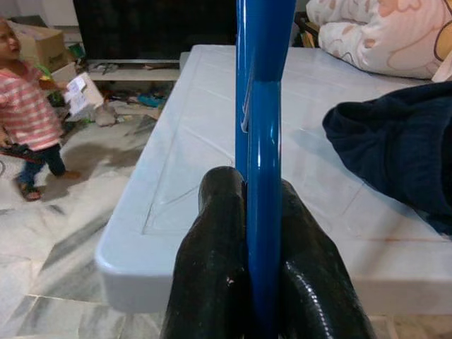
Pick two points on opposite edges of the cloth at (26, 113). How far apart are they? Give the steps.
Real size ≈ 29.2 cm
Endpoints: (12, 75), (40, 149)
Apparent size = sqrt((40 - 12)^2 + (149 - 75)^2) = 79 px
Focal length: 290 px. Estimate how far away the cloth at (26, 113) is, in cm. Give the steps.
Distance from the camera = focal length * real size / apparent size = 290 * 29.2 / 79 = 107.2 cm
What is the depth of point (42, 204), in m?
1.23
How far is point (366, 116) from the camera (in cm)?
26.1
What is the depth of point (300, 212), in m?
0.07
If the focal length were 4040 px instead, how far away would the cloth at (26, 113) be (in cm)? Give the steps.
Distance from the camera = focal length * real size / apparent size = 4040 * 29.2 / 79 = 1493.3 cm
